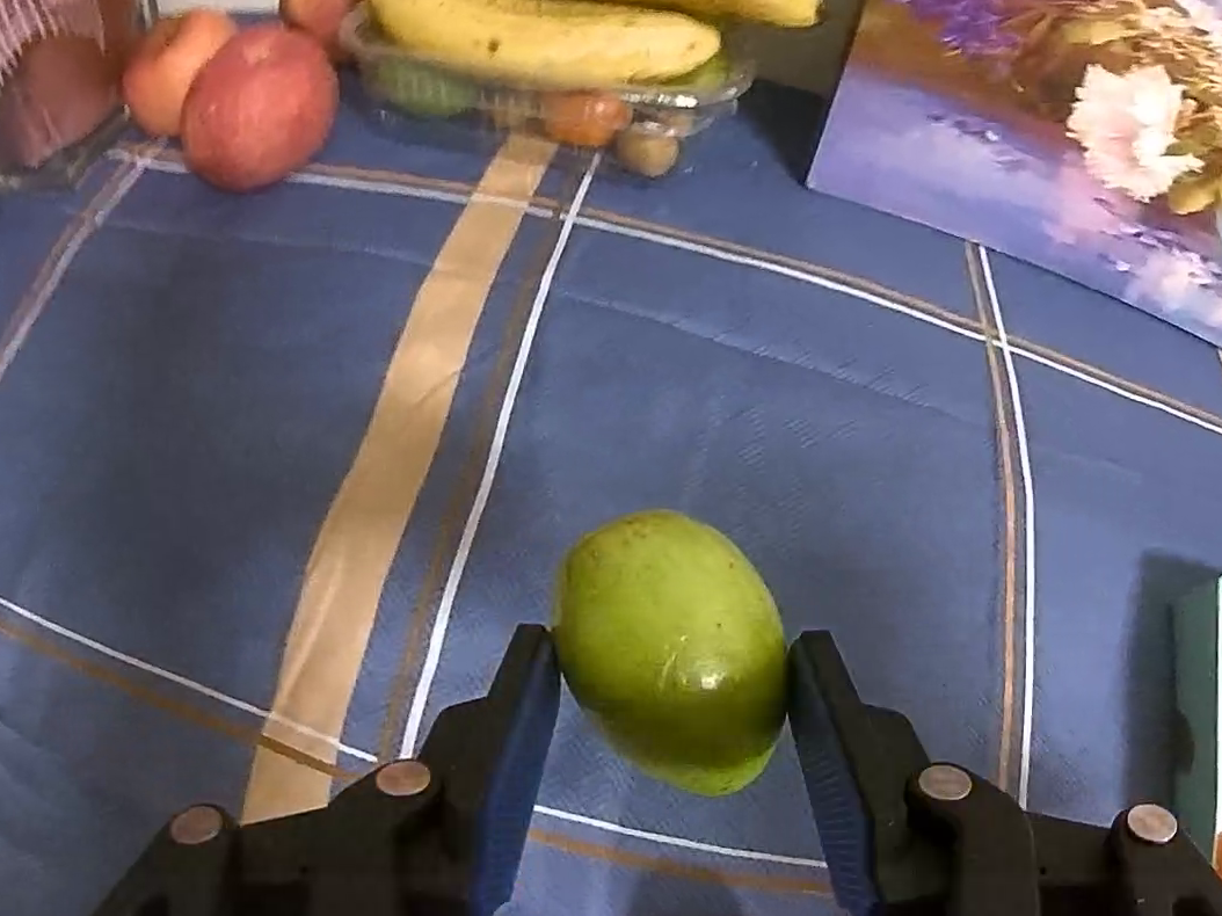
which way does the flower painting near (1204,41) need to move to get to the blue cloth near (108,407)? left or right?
left
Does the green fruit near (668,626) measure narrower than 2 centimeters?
No.
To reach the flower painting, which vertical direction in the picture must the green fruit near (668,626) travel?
up
